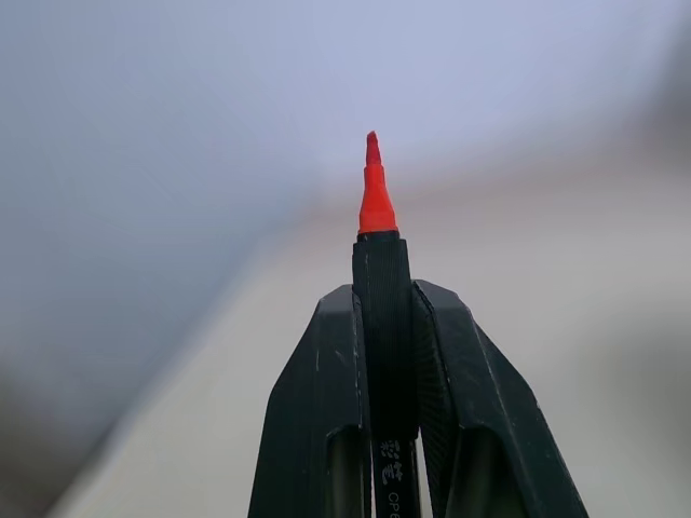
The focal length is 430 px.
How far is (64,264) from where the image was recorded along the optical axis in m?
0.82

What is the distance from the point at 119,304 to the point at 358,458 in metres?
0.91

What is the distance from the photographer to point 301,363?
0.07 metres

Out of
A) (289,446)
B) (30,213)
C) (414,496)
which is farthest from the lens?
(30,213)

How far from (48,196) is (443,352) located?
0.92m

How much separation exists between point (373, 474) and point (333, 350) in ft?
0.11

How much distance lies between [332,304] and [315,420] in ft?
0.09

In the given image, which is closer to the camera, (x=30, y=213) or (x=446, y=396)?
(x=446, y=396)

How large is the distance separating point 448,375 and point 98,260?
89.0 centimetres

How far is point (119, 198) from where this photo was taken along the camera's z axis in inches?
30.35

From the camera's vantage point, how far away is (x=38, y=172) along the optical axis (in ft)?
2.54

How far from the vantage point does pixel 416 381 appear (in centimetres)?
8.4

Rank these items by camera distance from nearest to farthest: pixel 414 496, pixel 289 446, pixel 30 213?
pixel 289 446, pixel 414 496, pixel 30 213

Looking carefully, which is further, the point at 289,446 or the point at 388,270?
the point at 388,270

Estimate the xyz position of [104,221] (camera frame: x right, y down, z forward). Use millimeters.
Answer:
(-443, -71, 784)

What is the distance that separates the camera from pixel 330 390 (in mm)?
63

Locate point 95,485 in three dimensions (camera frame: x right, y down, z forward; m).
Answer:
(-0.175, 0.159, 0.298)

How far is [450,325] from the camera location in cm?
7.3

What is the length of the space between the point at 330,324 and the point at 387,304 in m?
0.02

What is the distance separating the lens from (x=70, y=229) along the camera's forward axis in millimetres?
796

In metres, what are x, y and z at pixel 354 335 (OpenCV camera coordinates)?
(0.002, 0.013, 0.073)

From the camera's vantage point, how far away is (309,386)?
0.07 m

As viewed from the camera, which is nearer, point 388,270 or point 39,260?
point 388,270
